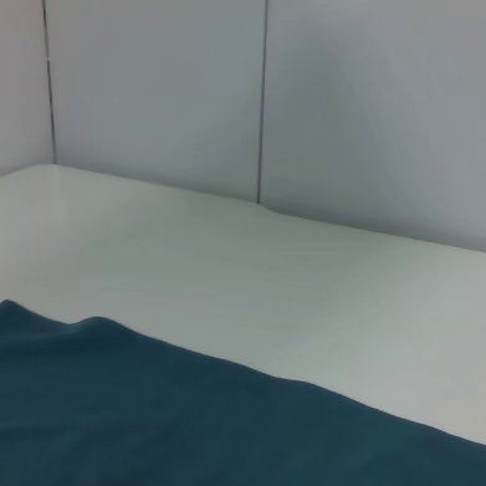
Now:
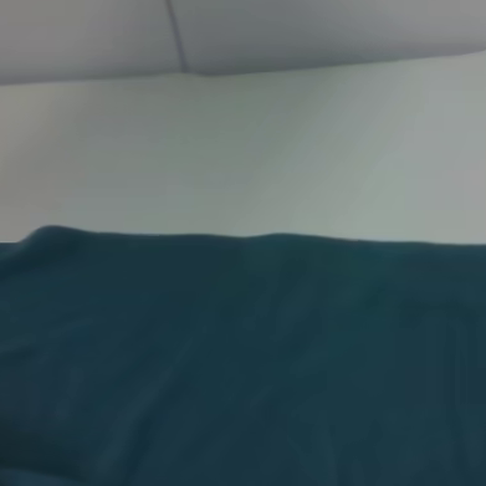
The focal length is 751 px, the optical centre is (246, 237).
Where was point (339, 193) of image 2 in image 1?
[369, 358]
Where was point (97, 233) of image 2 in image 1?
[141, 334]
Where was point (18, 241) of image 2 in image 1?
[70, 324]
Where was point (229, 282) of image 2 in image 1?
[248, 416]
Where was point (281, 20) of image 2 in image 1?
[354, 182]
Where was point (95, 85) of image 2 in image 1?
[173, 193]
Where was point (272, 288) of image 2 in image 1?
[286, 433]
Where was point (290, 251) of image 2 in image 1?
[310, 402]
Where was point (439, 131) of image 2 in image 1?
[474, 324]
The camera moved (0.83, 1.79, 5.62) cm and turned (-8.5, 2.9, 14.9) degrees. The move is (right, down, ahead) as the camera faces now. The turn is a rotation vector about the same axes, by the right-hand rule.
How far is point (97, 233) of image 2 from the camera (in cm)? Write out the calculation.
Same point in image 1: (141, 334)
Lens distortion: small
Without the rotation = (141, 334) rotated by (8.5, -2.9, -14.9) degrees = (118, 252)
Disparity in x = 118 - 97 = 21 px
Pixels from centre = 118 - 246 = -128 px
Depth = (focal length · move right - pixels from centre · move ahead) / disparity = (751 · 0.83 - (-128) · 5.62) / 21 = (623.33 - (-719.36)) / 21 = 1342.69 / 21 = 63.9 cm
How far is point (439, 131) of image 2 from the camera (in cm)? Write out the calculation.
Same point in image 1: (474, 324)
Lens distortion: small
Without the rotation = (474, 324) rotated by (8.5, -2.9, -14.9) degrees = (433, 157)
Disparity in y = 157 - 131 = 26 px
Pixels from centre = 157 - 237 = -80 px
Depth = (focal length · move down - pixels from centre · move ahead) / disparity = (751 · 1.79 - (-80) · 5.62) / 26 = (1344.29 - (-449.6)) / 26 = 1793.89 / 26 = 69.0 cm
